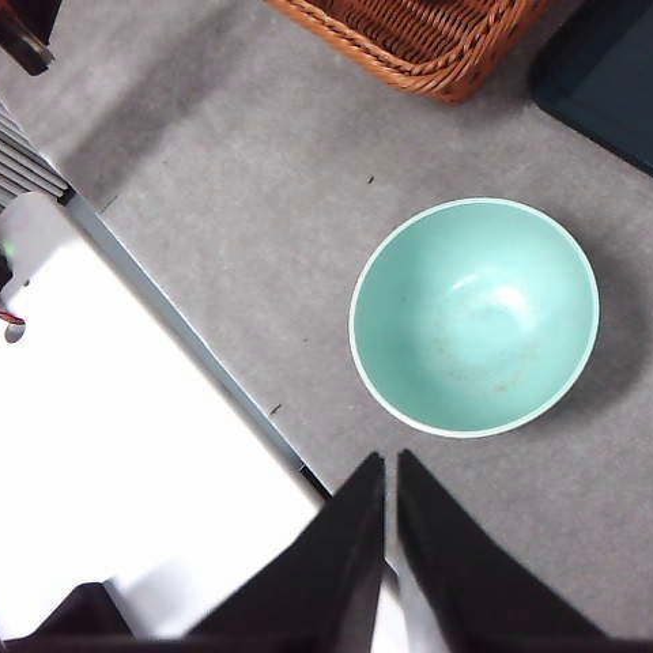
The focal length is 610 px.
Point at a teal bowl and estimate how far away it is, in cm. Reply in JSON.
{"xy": [475, 306], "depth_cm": 34.9}
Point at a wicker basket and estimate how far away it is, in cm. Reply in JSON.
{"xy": [399, 34], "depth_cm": 41.7}
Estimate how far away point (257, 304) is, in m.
0.398
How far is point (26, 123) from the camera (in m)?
0.529
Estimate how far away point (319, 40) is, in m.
0.450
